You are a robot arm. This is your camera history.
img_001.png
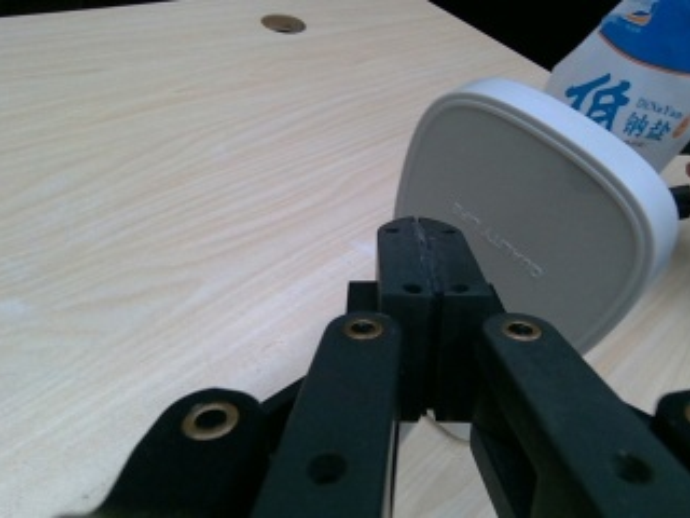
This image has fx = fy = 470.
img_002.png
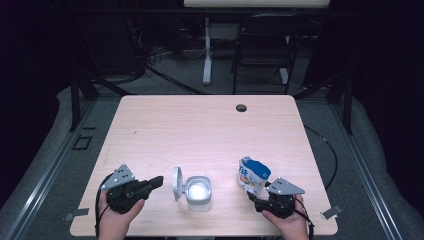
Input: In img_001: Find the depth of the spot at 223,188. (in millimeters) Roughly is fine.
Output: 333
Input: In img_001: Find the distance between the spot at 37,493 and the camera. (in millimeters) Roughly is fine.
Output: 198
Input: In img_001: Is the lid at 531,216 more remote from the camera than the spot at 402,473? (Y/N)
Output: N.
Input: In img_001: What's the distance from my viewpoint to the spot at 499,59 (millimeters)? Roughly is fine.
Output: 558
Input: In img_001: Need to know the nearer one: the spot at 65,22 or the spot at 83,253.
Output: spot at 83,253
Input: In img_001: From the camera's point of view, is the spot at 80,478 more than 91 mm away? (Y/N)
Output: Y.
